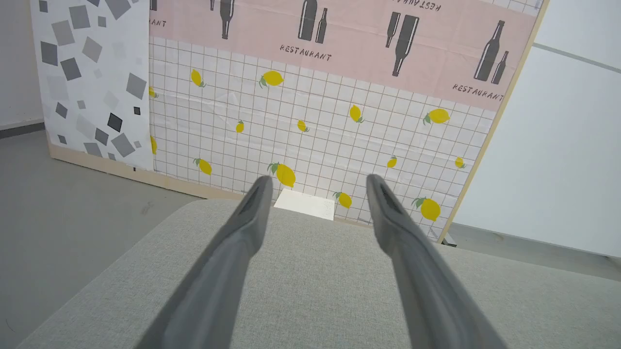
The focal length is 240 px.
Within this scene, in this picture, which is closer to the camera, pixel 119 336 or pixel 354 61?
pixel 119 336

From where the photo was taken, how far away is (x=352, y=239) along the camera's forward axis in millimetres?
417

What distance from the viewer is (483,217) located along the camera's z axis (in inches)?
44.41

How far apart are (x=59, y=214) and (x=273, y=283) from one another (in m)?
1.040

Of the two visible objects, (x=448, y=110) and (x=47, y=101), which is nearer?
(x=448, y=110)

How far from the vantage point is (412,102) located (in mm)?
829

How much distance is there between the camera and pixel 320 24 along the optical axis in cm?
77.7

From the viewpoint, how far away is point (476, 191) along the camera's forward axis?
1.086m

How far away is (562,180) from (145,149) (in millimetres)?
1855

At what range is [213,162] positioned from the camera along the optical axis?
3.295 ft

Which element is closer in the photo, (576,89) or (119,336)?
(119,336)

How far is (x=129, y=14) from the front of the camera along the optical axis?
0.827 m

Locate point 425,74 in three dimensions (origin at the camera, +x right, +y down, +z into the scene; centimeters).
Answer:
(39.0, -30.6, 79.6)

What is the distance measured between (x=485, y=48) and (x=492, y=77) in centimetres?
9.9

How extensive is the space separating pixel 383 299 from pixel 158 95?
1.030m

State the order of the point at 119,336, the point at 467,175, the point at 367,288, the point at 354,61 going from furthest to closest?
the point at 467,175
the point at 354,61
the point at 367,288
the point at 119,336

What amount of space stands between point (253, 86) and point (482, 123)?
82.5 centimetres

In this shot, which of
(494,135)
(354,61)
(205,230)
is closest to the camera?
(205,230)

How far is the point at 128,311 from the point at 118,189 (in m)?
1.039

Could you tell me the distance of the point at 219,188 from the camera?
1.046 m

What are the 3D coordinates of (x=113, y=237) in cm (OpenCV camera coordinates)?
(-68.4, 25.2, 80.9)

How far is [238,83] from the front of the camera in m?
0.874

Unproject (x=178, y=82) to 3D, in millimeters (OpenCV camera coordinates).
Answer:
(-495, -316, 898)
